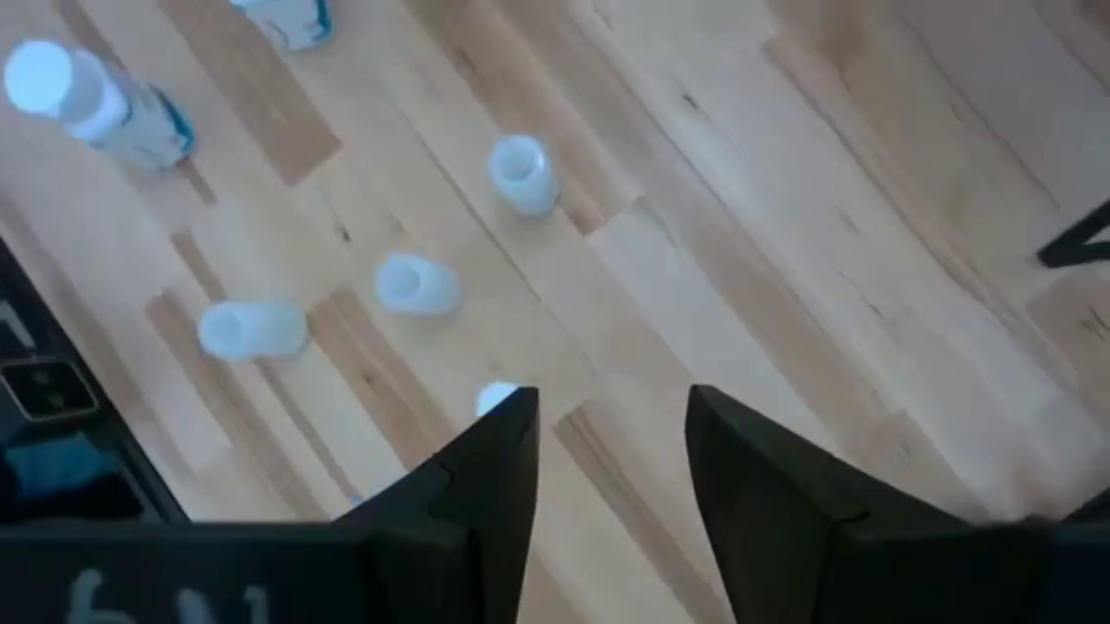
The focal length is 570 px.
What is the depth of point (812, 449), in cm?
7.5
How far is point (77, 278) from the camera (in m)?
0.385
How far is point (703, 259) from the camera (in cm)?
34.4
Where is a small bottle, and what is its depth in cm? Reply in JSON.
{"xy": [63, 85], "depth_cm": 29.6}
